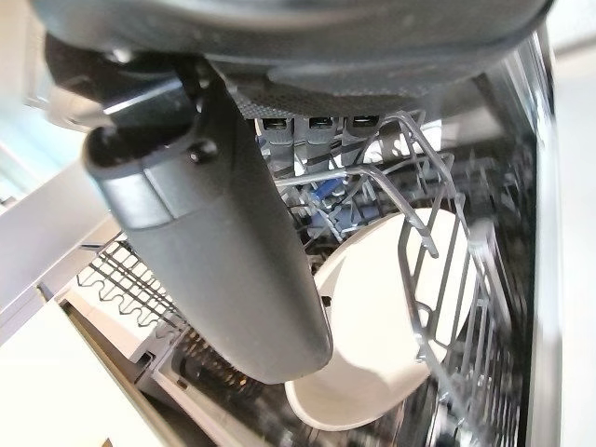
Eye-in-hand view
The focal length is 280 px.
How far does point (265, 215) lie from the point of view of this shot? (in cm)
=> 6.7
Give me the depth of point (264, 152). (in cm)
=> 11.0
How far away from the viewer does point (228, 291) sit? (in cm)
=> 6.9
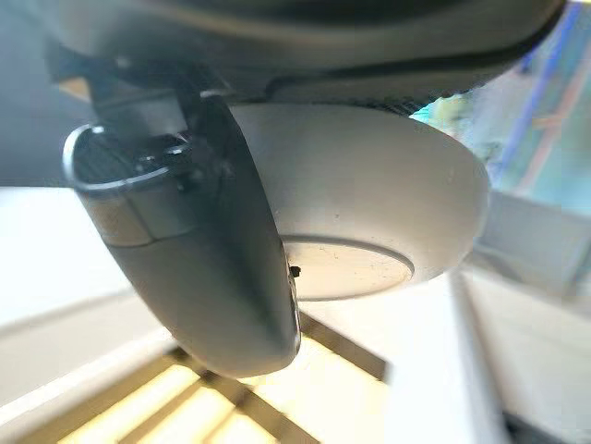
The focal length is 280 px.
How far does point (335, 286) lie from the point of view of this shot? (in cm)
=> 12.7
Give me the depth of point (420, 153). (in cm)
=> 7.3
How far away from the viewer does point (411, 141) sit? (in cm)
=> 7.2
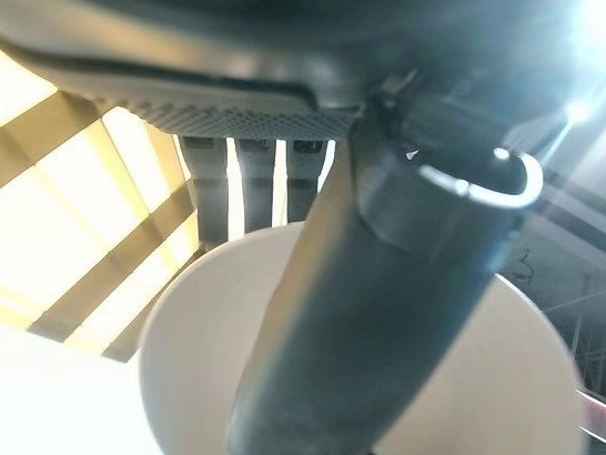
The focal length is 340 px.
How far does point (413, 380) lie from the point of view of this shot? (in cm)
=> 6.5
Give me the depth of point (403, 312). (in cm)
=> 5.8
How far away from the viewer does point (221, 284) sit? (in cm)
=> 13.0
